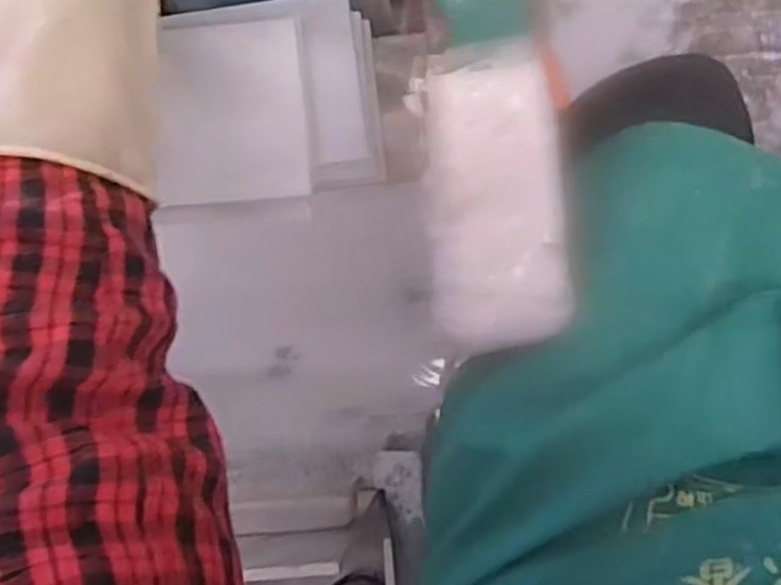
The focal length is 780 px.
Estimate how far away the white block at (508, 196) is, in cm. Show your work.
Edges: (480, 43), (506, 347)
Physical size ~ 16.8 cm
Apparent size = sqrt((506 - 480)**2 + (347 - 43)**2) = 305 px
Depth = focal length * physical size / apparent size = 780 * 16.8 / 305 = 43.0 cm
